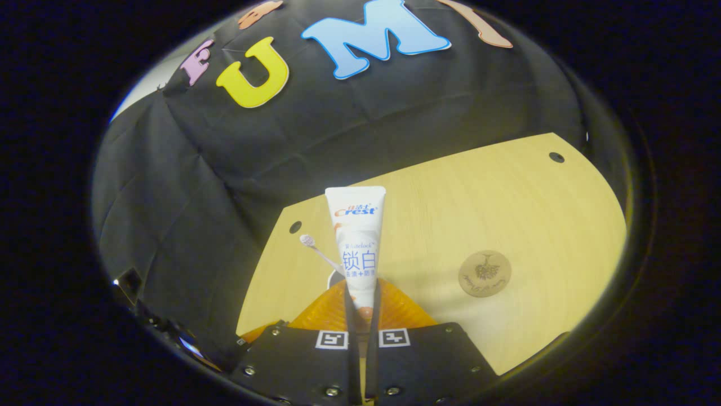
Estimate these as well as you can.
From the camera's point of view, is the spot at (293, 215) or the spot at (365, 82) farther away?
the spot at (293, 215)
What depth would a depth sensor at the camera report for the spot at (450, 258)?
286 millimetres
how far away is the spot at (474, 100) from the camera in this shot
319 millimetres
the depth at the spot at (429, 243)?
330 millimetres
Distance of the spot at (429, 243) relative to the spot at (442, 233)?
35 millimetres
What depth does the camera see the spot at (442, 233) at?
330 millimetres
